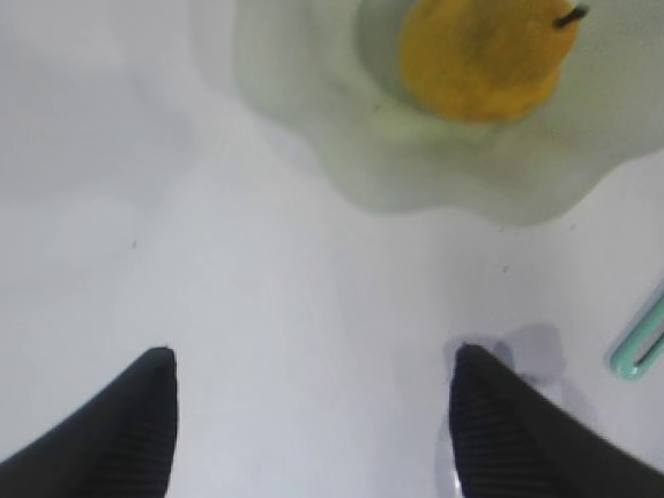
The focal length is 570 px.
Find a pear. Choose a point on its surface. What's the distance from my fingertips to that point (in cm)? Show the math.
Where the fingertips would meet: at (314, 387), depth ≈ 12.0 cm
Pear: at (485, 43), depth ≈ 23.9 cm
Forward = object depth - fingertip depth = 23.9 - 12.0 = 11.9 cm
Right of the fingertips ≈ 7.4 cm
Down from the fingertips ≈ -11.3 cm
Straight-line distance = √(forward² + right² + down²) = √(11.9² + 7.4² + (-11.3)²) = 18.0 cm
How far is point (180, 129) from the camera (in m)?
0.314
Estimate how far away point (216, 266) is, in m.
0.310
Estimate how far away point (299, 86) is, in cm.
31.1
